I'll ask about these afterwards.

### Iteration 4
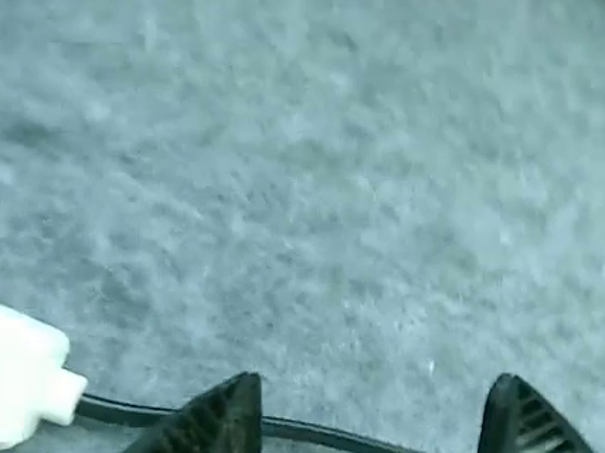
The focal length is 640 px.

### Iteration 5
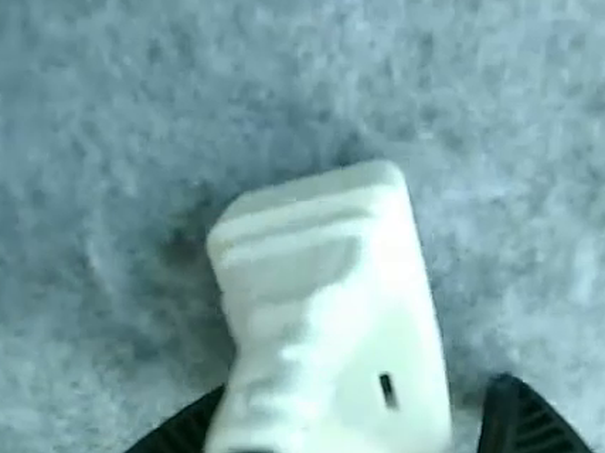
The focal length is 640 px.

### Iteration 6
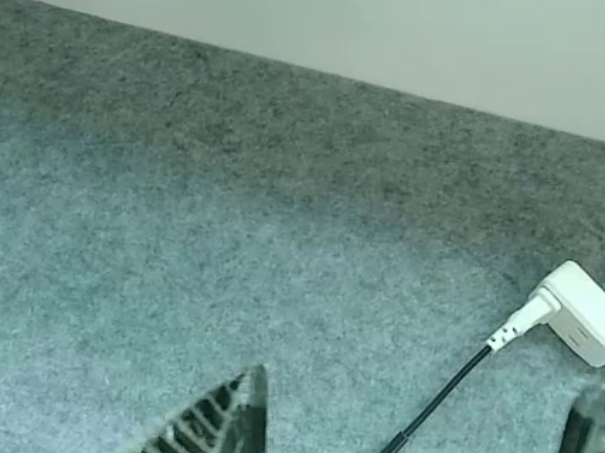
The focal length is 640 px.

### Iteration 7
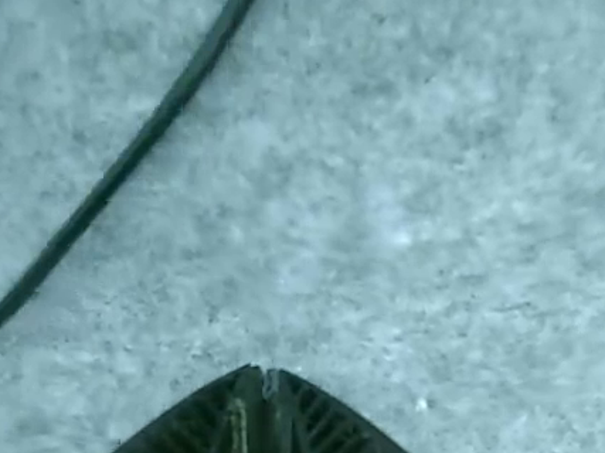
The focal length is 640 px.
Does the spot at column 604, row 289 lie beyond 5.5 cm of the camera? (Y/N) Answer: Y
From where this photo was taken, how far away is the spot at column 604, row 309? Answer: 12.6 cm.
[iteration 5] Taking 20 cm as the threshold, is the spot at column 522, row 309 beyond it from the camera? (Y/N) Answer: N
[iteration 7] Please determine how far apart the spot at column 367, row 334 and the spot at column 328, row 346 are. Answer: Around 0.9 cm.
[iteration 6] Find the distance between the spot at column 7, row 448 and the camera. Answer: Around 30.3 cm.
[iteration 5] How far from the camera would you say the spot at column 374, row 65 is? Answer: About 10.4 cm.
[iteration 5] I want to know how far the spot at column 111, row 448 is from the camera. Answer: Depth: 12.9 cm.
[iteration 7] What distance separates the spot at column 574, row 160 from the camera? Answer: Approximately 12.3 cm.
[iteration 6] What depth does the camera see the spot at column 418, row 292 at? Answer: The spot at column 418, row 292 sits about 33.9 cm away.
